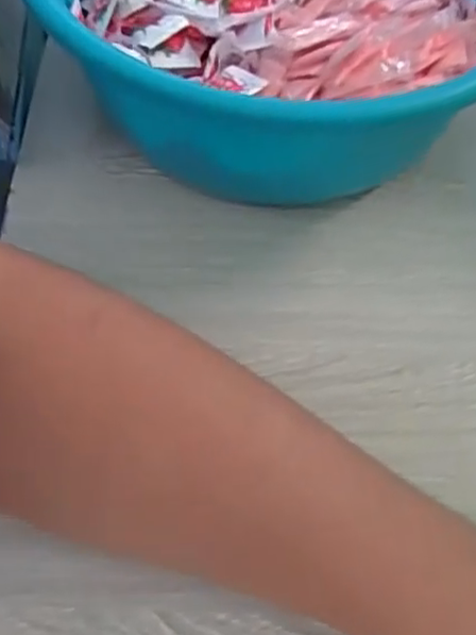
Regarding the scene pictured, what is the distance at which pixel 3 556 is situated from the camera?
0.924 ft

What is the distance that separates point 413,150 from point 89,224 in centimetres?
18.0

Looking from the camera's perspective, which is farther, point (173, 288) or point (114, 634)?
point (173, 288)

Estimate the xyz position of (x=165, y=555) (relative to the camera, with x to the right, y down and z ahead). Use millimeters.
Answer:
(-28, 90, 249)

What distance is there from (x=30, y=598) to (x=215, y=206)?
224 mm

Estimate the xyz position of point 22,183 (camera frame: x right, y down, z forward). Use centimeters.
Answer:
(-12.5, -7.6, 39.9)

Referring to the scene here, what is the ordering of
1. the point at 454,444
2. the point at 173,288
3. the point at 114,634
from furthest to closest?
1. the point at 173,288
2. the point at 454,444
3. the point at 114,634

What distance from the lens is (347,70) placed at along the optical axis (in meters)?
0.337

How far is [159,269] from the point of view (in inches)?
14.59

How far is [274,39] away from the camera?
1.194 ft

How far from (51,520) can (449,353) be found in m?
0.211

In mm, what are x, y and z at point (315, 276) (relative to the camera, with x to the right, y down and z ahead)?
(41, -22, 366)

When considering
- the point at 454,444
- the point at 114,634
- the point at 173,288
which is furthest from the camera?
the point at 173,288

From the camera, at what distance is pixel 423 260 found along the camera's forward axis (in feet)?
1.223

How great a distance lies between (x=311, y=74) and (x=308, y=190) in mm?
57

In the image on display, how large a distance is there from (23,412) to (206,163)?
0.171 meters

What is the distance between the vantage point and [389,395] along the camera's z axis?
33.2 cm

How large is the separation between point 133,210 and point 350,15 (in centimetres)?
15.4

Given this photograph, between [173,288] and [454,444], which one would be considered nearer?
[454,444]

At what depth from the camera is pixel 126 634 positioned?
0.265 meters

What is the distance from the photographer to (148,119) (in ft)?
1.073

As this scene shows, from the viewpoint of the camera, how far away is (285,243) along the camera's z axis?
378 mm

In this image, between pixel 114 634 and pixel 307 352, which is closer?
pixel 114 634
